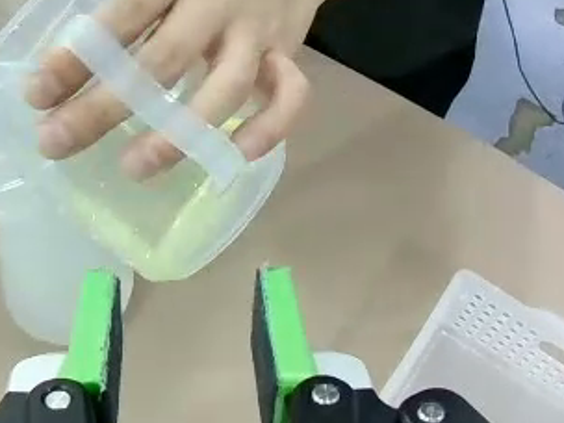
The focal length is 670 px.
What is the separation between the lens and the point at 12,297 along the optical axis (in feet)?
1.516

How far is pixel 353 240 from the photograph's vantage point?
546 mm

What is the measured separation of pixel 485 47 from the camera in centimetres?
190.3

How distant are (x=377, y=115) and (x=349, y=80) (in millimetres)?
47

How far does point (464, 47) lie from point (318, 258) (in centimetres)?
29.7

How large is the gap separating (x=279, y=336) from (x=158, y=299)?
394 mm

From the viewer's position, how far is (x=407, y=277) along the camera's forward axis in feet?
1.751

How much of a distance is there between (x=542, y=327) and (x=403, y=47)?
315mm

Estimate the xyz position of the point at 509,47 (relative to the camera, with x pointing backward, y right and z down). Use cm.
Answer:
(-191.1, 69.8, -47.2)

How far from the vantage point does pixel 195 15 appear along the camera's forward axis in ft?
0.834

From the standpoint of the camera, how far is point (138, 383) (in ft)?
1.576

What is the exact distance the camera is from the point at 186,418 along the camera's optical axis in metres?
0.469

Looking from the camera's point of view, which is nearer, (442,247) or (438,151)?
(442,247)

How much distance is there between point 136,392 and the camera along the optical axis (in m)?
0.476

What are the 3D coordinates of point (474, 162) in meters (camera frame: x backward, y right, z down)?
(-0.590, 0.174, -0.041)

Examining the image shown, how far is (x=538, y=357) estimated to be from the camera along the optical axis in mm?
457

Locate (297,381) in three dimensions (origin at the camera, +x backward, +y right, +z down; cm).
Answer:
(-12.1, 0.3, 3.1)

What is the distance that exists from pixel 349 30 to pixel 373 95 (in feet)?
0.229

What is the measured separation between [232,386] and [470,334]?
0.180m

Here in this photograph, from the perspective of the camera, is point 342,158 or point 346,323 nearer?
point 346,323
